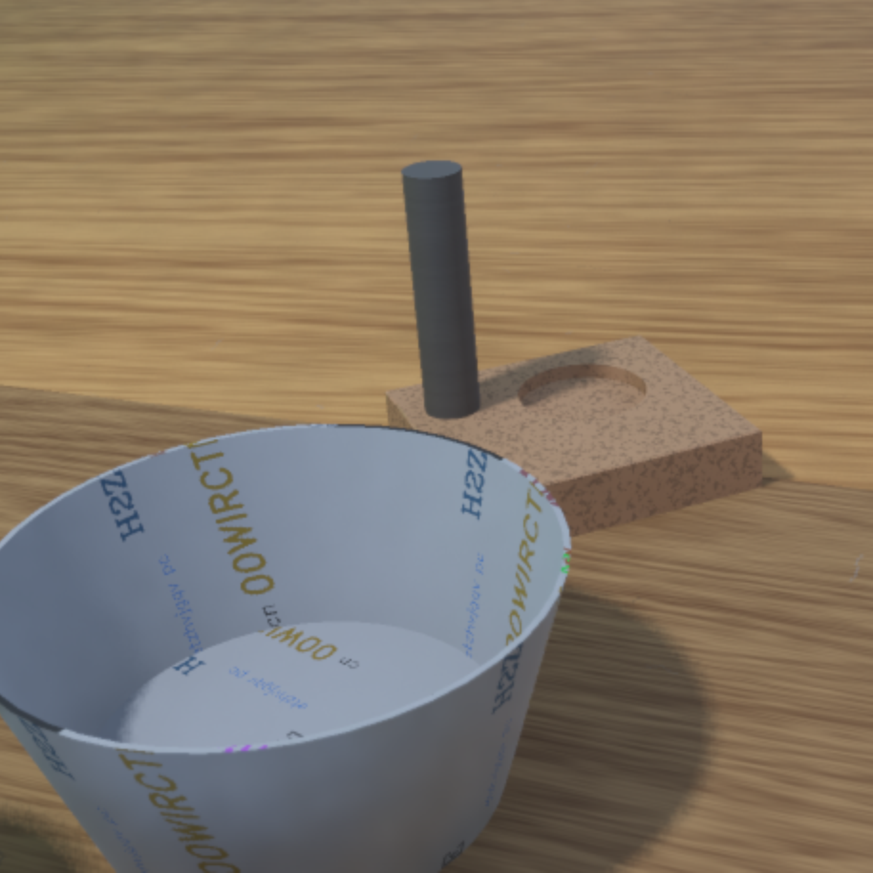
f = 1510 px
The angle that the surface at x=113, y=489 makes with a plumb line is 16 degrees.
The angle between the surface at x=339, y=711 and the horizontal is 0 degrees.
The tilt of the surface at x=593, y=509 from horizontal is 90 degrees.
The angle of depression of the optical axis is 27 degrees.
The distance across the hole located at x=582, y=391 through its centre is 3.4 cm.
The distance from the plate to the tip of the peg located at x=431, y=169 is 6.4 cm.
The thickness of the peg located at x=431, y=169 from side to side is 1.5 cm.
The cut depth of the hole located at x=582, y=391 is 0.4 cm.
